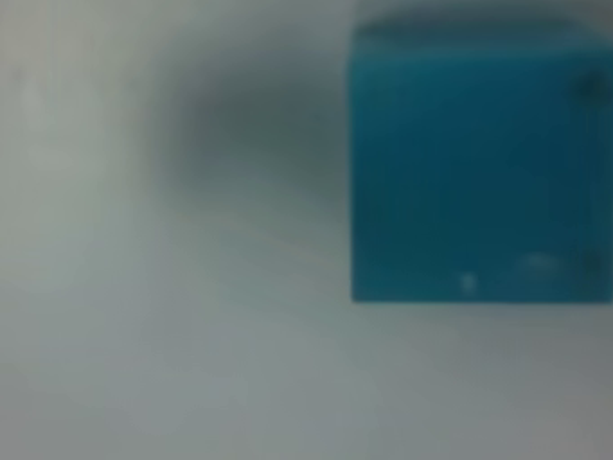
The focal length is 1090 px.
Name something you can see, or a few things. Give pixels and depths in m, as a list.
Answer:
- blue cube (488, 164): 0.167 m

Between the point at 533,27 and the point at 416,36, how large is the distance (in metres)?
0.02

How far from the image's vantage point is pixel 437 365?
0.695ft

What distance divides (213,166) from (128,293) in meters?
0.03

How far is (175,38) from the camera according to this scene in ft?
0.65

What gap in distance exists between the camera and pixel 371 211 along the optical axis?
0.17m

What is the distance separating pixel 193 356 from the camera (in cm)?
21.4

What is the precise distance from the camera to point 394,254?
171mm

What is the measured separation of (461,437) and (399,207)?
0.213 feet

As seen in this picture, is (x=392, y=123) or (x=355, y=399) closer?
(x=392, y=123)

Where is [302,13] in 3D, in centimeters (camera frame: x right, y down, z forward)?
(-0.1, -3.9, 19.7)

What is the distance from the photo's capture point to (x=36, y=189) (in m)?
0.21

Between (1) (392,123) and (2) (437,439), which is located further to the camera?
(2) (437,439)

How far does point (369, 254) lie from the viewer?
0.17m

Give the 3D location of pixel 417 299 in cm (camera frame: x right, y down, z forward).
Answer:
(1.7, 1.1, 17.3)

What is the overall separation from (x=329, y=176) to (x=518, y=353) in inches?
1.91

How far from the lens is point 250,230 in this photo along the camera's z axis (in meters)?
0.21
